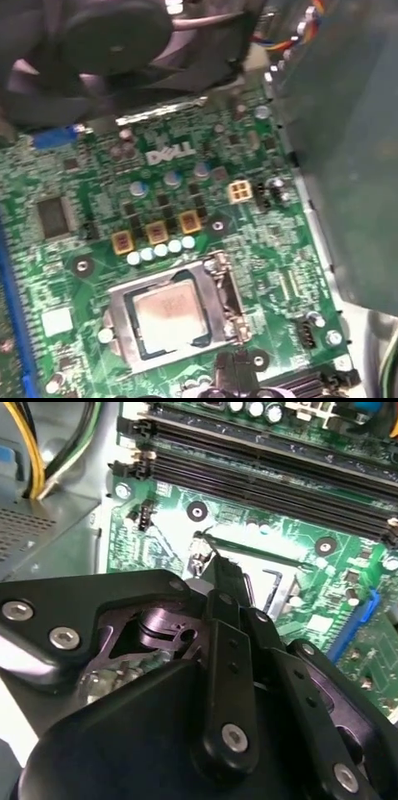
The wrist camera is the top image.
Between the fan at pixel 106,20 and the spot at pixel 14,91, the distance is 52 mm.
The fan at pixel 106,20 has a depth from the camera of 106 mm.
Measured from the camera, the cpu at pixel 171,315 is 195 mm away.
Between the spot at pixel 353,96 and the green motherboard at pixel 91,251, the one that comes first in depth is the spot at pixel 353,96.
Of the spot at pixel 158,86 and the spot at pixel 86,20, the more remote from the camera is the spot at pixel 158,86.
